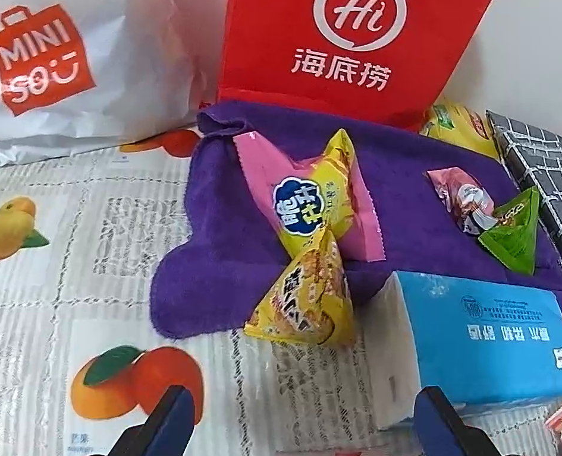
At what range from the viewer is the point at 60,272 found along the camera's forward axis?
0.744 feet

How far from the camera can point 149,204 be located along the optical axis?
28.5cm

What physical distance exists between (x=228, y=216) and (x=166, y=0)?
0.712 ft

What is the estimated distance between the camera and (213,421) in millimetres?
183

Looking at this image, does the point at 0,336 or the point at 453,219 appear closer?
the point at 0,336

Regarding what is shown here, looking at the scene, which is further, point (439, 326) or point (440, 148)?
point (440, 148)

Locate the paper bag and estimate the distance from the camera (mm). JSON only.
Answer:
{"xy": [358, 14], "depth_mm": 288}

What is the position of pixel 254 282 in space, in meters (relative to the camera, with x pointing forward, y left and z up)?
(0.214, 0.016, -0.032)

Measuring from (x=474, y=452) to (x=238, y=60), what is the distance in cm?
34.3

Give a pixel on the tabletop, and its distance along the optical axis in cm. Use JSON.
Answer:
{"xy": [13, 334], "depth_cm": 18.9}

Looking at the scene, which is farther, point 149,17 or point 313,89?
point 313,89

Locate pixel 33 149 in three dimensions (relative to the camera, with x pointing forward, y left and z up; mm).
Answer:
(292, 238, 88)

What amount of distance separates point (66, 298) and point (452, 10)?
39.8 cm

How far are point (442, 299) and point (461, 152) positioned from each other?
266 mm

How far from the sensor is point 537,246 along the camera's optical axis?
0.307 metres

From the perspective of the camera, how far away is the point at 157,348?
20.6 cm

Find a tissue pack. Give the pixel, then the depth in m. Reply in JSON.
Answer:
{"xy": [484, 341], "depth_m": 0.182}

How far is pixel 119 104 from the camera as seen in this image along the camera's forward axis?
289mm

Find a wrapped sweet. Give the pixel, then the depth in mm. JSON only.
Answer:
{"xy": [465, 202], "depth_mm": 293}

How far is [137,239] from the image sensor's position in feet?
0.852

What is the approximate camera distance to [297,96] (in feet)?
1.162

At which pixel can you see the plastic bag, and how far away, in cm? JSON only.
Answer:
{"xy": [37, 55], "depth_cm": 22.8}

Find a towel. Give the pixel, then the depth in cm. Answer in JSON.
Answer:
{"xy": [215, 263], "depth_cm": 21.2}
